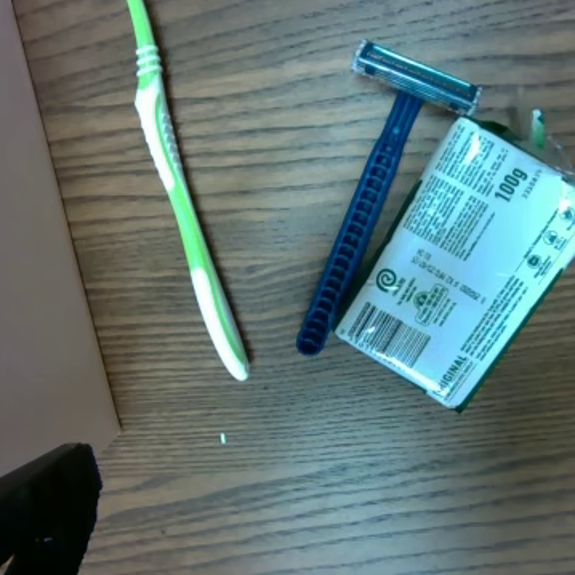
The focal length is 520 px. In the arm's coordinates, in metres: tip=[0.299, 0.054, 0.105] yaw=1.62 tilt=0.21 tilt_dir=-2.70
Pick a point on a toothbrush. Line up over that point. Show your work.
Toothbrush: at (151, 96)
Going straight down, the gripper lands at: (359, 325)
Offset right in the picture ≈ -0.077 m
Offset up in the picture ≈ 0.079 m
Picture right, in the arm's axes = (cos(yaw), sin(yaw)) = (cos(1.62), sin(1.62)) = (-0.049, 0.999)
Picture up, in the arm's axes = (-sin(yaw), cos(yaw)) = (-0.999, -0.049)
Move = offset right × picture right + offset up × picture up = -0.077 × (-0.049, 0.999) + 0.079 × (-0.999, -0.049) = (-0.075, -0.081) m
Target = tip + move = (0.299, 0.054) + (-0.075, -0.081) = (0.224, -0.027) m
Distance to move = √((-0.075)² + (-0.081)²) = 0.110 m
Lined up to begin with (within 0.02 m)? 0.110 ≥ 0.02, so no
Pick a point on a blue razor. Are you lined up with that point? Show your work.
Blue razor: at (422, 84)
Going straight down, the gripper lands at: (359, 325)
Offset right in the picture ≈ 0.020 m
Offset up in the picture ≈ 0.081 m
Picture right, in the arm's axes = (cos(yaw), sin(yaw)) = (cos(1.62), sin(1.62)) = (-0.049, 0.999)
Picture up, in the arm's axes = (-sin(yaw), cos(yaw)) = (-0.999, -0.049)
Move = offset right × picture right + offset up × picture up = 0.020 × (-0.049, 0.999) + 0.081 × (-0.999, -0.049) = (-0.082, 0.016) m
Target = tip + move = (0.299, 0.054) + (-0.082, 0.016) = (0.217, 0.070) m
Distance to move = √((-0.082)² + 0.016²) = 0.084 m
Lined up (within 0.02 m)? 0.084 ≥ 0.02, so no
